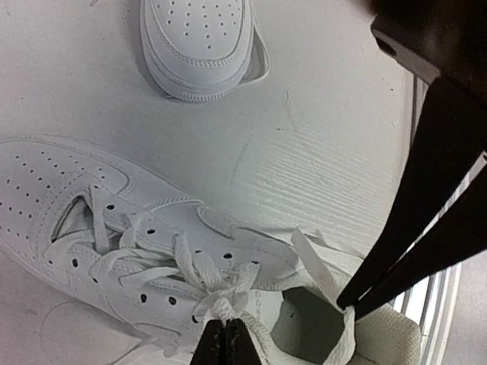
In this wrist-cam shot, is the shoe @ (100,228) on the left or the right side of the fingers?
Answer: left
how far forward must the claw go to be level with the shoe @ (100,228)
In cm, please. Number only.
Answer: 6.2
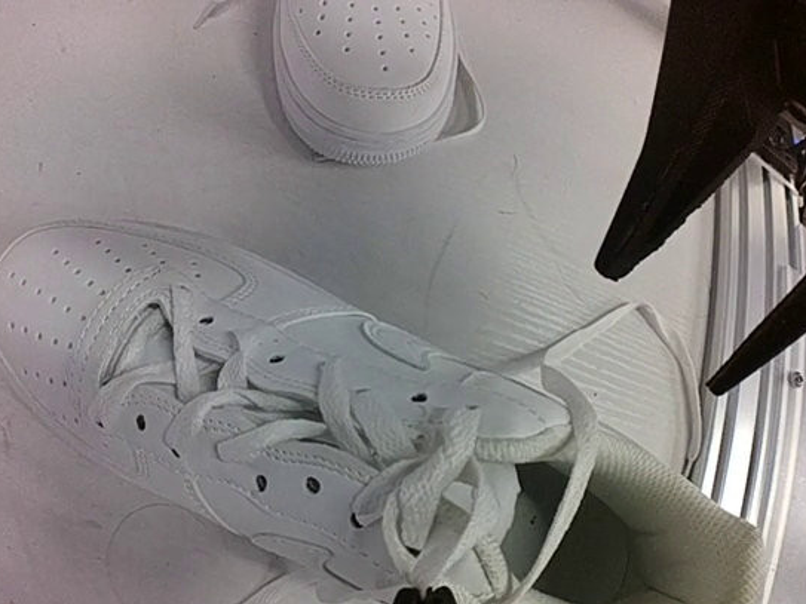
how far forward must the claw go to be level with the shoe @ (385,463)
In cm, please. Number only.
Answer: 2.2
